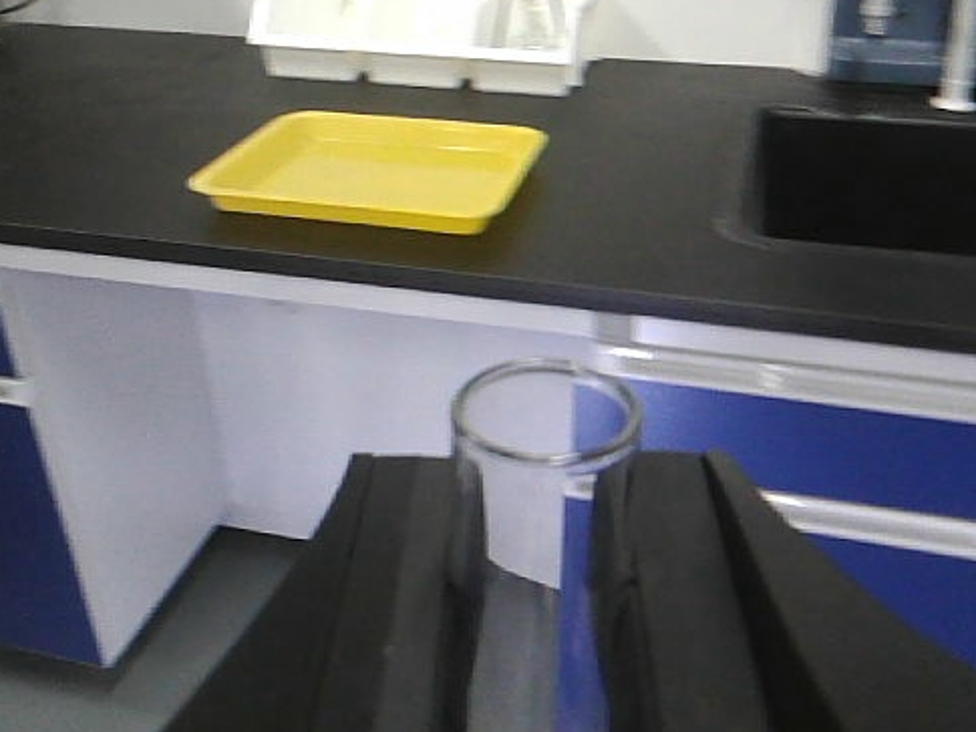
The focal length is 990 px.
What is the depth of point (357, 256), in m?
0.948
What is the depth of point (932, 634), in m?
0.932
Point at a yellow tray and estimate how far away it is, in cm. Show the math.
Position in the image: (365, 169)
Edges: (218, 158), (521, 182)
Apparent size = sqrt((521 - 218)^2 + (182 - 158)^2) = 304 px
Real size ≈ 33.7 cm
Distance = focal length * real size / apparent size = 990 * 33.7 / 304 = 109.7 cm
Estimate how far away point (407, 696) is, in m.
0.076
